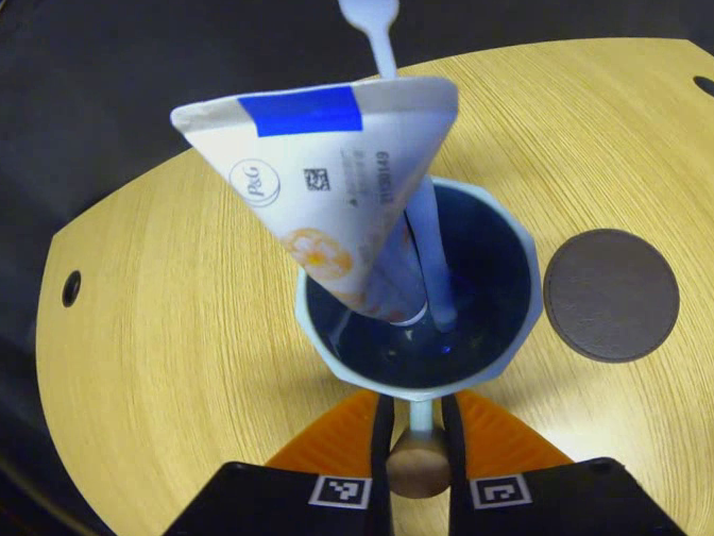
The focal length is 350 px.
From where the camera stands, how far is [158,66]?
0.765ft

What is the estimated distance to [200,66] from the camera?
0.258 metres

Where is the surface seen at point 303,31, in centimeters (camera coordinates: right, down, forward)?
(-6.2, -24.8, 24.5)

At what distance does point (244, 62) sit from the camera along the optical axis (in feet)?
0.886

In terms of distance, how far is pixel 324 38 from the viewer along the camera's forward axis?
0.836 feet

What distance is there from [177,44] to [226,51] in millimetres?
54

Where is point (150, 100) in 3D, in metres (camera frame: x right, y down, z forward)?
(-0.227, -0.188, 0.267)

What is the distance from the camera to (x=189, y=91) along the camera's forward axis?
0.282 meters

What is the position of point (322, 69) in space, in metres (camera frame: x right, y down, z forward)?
(-0.044, -0.228, 0.293)

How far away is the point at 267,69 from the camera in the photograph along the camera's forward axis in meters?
0.286

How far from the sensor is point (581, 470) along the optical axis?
0.206 feet

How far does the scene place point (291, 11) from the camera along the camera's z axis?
0.722ft

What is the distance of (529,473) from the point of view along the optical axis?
0.226ft
